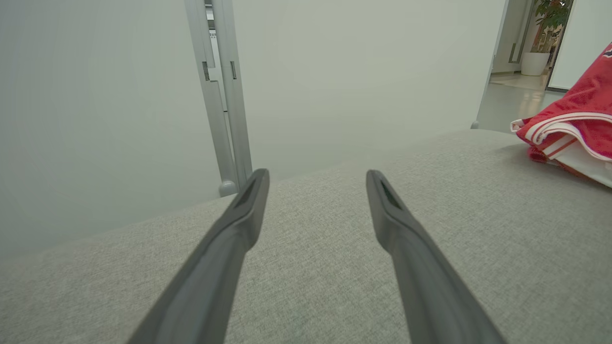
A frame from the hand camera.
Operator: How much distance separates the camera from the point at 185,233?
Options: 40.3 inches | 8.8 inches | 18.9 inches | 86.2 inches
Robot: 8.8 inches
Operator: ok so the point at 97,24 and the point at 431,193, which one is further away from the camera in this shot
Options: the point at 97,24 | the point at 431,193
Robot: the point at 97,24
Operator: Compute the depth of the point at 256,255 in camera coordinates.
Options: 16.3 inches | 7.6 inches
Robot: 7.6 inches
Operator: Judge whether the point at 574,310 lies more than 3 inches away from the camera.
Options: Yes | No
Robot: Yes
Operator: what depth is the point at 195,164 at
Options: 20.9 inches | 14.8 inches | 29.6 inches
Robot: 20.9 inches
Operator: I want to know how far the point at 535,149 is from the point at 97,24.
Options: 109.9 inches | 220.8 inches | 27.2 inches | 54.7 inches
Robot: 27.2 inches
